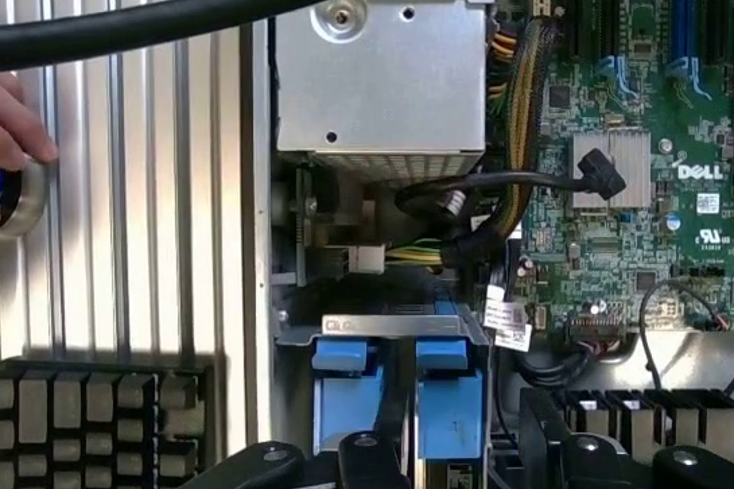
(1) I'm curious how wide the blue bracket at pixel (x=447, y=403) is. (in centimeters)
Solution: 2.1cm
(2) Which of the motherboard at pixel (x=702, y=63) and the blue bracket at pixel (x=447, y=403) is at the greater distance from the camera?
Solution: the motherboard
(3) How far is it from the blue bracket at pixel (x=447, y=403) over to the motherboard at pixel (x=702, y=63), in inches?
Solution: 10.1in
